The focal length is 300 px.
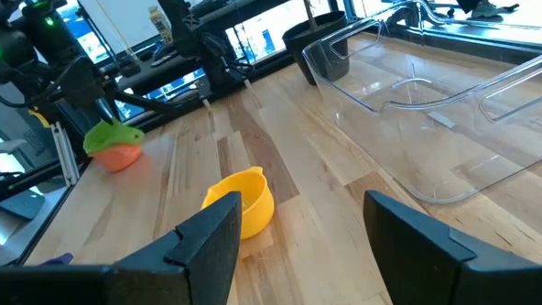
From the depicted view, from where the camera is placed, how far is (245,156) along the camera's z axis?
0.445 metres

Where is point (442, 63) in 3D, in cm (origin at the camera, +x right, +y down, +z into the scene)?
(26.1, -13.5, 44.2)

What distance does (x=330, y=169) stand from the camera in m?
0.343

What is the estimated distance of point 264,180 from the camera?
1.015ft

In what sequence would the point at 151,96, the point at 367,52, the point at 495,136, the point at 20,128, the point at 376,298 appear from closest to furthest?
the point at 376,298
the point at 495,136
the point at 367,52
the point at 151,96
the point at 20,128

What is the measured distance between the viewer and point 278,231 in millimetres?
297

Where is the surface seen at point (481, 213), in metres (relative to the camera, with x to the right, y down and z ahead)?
(0.165, 0.048, 0.227)

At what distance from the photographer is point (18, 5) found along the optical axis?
16.44 inches

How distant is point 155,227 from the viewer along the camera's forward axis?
0.386 meters

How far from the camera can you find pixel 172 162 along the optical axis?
528 mm

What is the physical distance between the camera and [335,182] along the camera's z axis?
12.67 inches

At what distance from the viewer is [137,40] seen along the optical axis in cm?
305.7

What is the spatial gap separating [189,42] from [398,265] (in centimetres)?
66.0

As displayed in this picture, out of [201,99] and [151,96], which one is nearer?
[201,99]

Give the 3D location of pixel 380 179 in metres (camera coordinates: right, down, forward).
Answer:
(0.112, 0.028, 0.300)

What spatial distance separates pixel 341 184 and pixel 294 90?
30.8 centimetres

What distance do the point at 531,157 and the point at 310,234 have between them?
20.3 centimetres

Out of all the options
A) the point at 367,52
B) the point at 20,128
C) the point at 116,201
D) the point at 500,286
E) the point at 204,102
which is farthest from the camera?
the point at 20,128

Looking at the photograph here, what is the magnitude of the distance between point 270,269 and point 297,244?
33mm

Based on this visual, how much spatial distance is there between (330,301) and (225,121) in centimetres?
42.9

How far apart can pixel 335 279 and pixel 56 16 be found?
532 mm

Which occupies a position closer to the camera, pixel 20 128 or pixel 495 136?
pixel 495 136

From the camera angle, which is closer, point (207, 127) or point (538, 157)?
point (538, 157)
